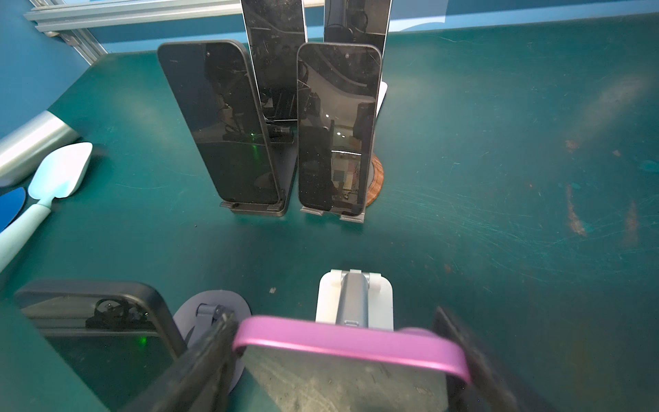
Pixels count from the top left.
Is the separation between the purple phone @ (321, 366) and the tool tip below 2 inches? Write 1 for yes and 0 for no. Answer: 1
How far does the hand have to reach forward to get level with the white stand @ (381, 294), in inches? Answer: About 3.4 inches
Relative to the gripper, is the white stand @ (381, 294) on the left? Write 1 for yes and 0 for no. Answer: 0
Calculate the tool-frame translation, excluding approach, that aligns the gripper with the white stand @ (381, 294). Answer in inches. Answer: Right 1.9 inches / down 3.4 inches
